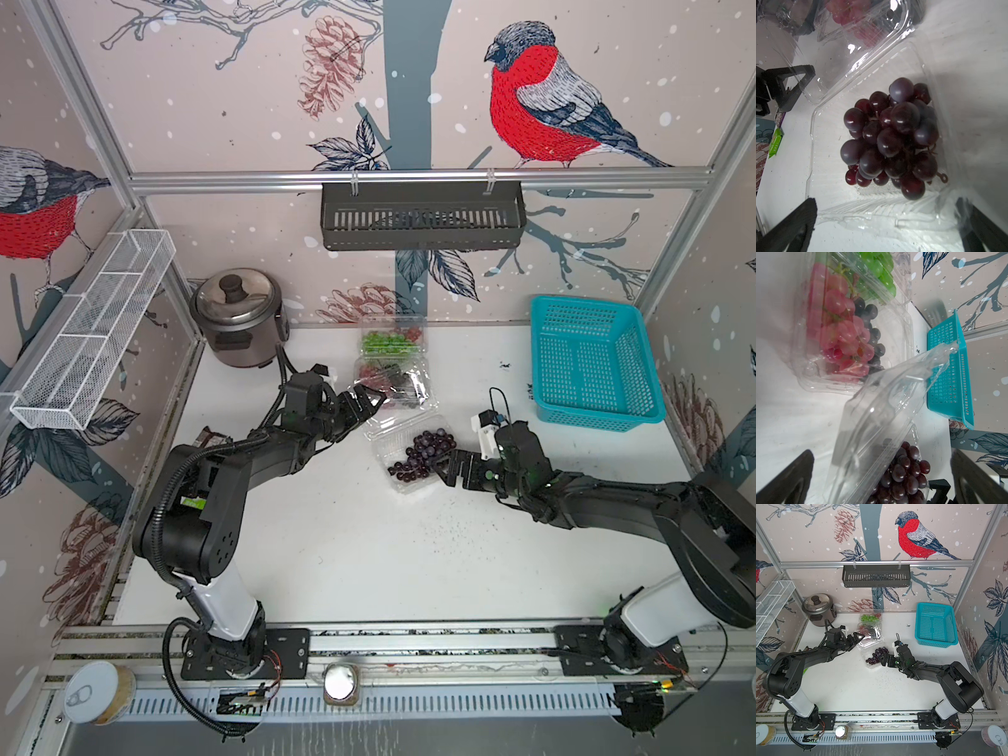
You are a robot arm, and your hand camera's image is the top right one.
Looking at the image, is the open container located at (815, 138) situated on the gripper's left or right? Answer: left
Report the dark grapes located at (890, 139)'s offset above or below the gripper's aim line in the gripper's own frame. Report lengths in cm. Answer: up 3.3
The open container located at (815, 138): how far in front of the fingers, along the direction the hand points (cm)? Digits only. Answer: 19.6
